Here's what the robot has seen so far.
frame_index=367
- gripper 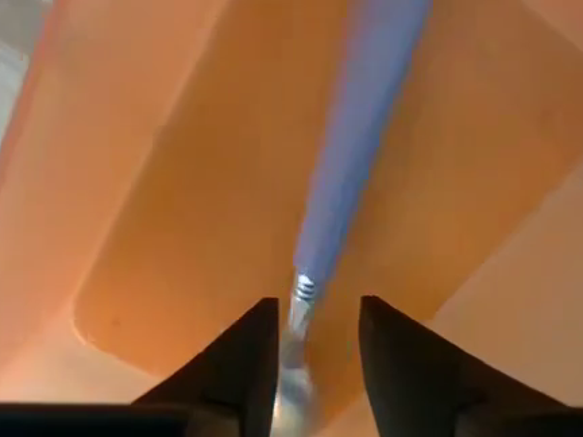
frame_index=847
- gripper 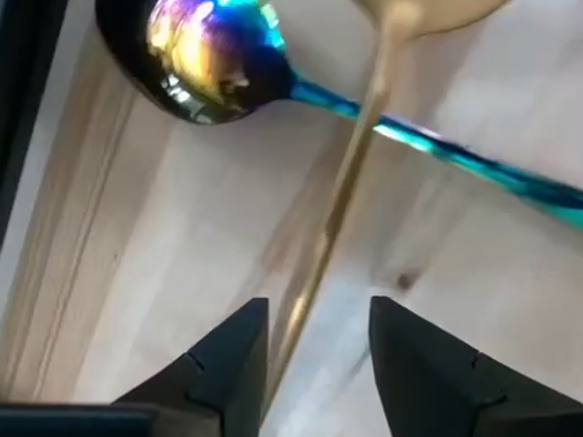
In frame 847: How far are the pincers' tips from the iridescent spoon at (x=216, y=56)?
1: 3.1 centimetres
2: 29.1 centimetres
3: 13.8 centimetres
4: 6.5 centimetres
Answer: 4: 6.5 centimetres
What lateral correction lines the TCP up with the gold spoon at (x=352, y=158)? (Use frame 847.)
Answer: Right: 0.6 centimetres.
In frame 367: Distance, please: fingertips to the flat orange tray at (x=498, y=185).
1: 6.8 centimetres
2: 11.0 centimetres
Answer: 1: 6.8 centimetres
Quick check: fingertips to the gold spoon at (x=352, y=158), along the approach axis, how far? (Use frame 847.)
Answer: 1.1 centimetres.
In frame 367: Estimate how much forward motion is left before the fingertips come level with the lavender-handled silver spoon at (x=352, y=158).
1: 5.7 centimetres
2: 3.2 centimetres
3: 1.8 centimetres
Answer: 2: 3.2 centimetres
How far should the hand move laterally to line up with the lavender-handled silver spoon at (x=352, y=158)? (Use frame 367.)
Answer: Right: 1.0 centimetres.
